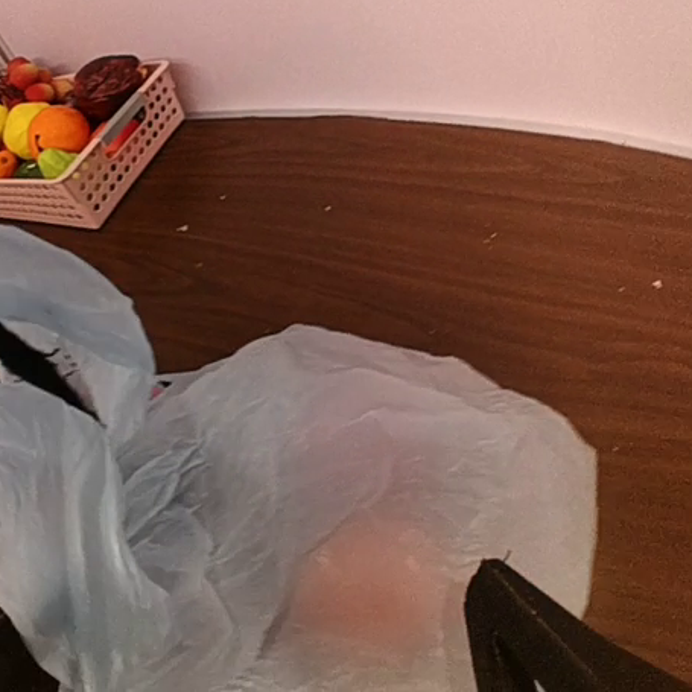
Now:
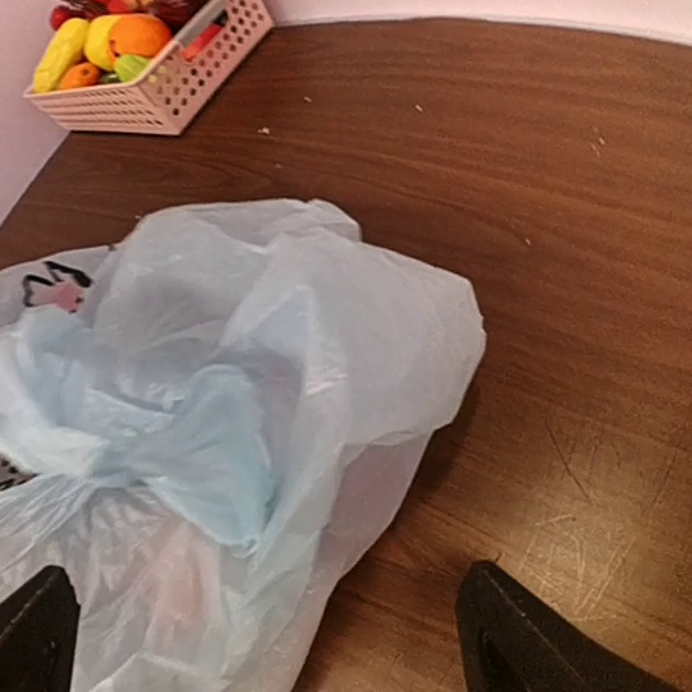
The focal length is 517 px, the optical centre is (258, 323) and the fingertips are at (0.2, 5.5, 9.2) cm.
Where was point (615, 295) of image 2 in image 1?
[507, 373]
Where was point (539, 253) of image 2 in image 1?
[440, 341]
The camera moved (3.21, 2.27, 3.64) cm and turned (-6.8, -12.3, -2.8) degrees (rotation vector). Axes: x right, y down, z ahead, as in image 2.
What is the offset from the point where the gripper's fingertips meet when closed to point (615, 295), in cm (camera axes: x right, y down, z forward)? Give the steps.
Same point in image 1: (507, 373)
Lens distortion: too large to triangulate
Estimated depth ~ 23.3 cm
Right of the camera ~ 19.3 cm
Down from the camera ~ -1.5 cm
Offset = (right, down, depth) - fingertips = (19.3, -1.5, 23.3) - (0.2, 5.5, 9.2) = (19.1, -7.0, 14.1) cm
Would closing now pinch that exact spot? no
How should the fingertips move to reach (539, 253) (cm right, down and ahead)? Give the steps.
Same point in image 1: (440, 341)
Lens distortion: too large to triangulate
Estimated depth ~ 26.6 cm
Right of the camera ~ 16.2 cm
Down from the camera ~ -4.1 cm
Offset = (right, down, depth) - fingertips = (16.2, -4.1, 26.6) - (0.2, 5.5, 9.2) = (16.0, -9.6, 17.4) cm
Would closing now pinch that exact spot? no
